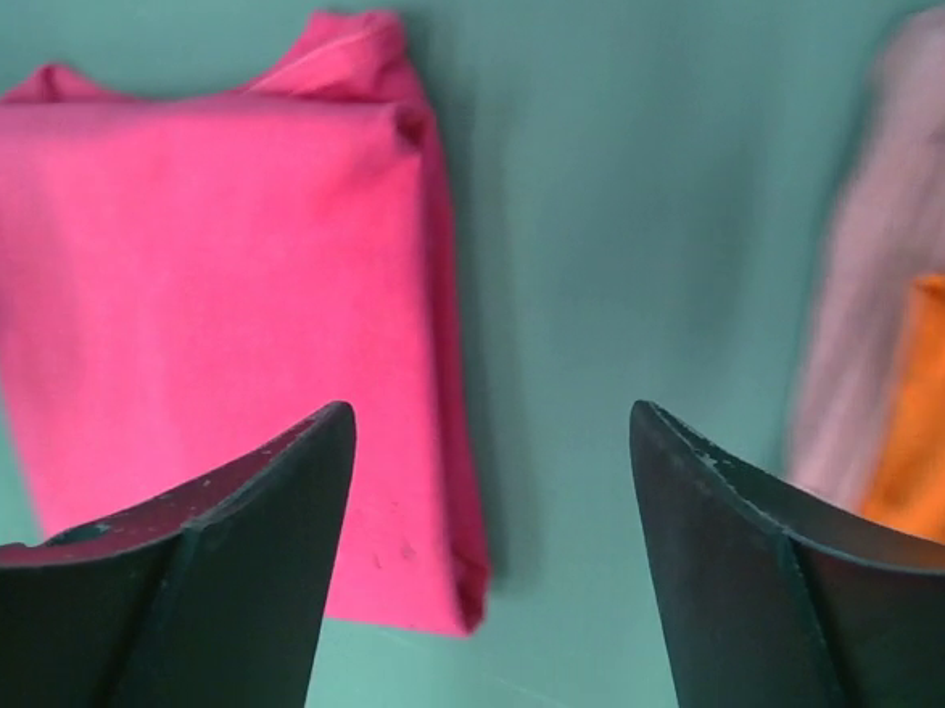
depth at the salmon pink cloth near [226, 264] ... 9.1 in
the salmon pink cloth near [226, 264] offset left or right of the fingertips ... Left: 3.9 in
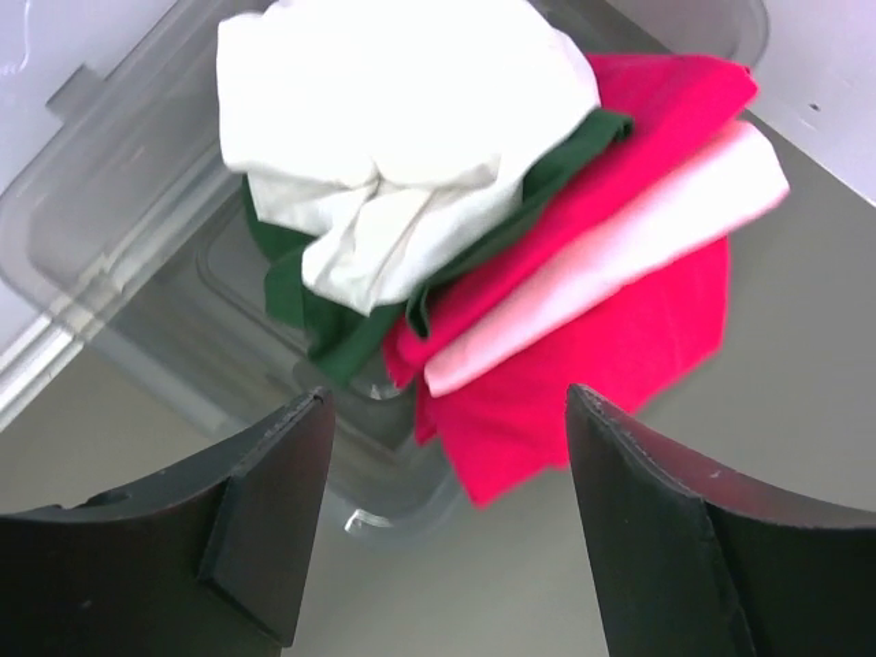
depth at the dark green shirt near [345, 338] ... 13.4 in
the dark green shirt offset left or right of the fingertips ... Left: 2.6 in
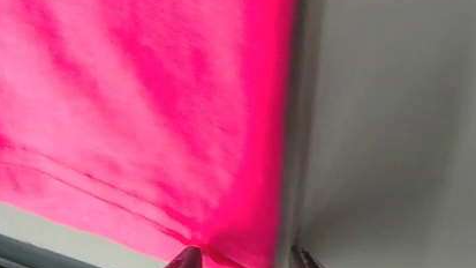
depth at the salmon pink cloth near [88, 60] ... 5.6 in
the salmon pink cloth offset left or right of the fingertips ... Left: 2.0 in
